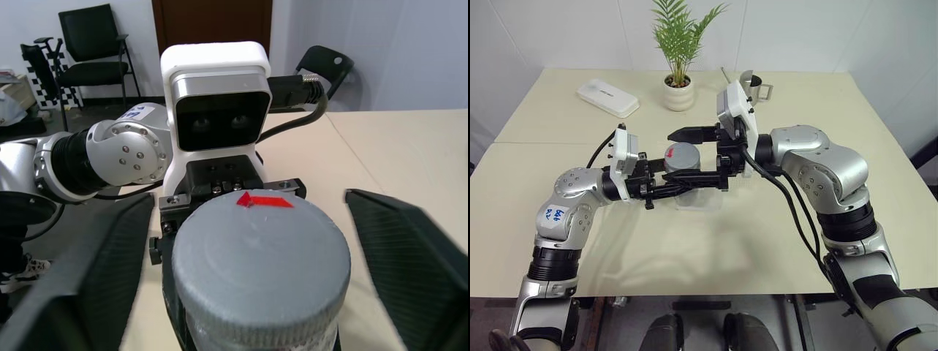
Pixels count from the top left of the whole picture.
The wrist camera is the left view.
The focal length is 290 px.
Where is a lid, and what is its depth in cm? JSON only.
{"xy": [260, 259], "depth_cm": 7.0}
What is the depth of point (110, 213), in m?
0.08
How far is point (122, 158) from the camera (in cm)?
22.6
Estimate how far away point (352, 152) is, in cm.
50.6
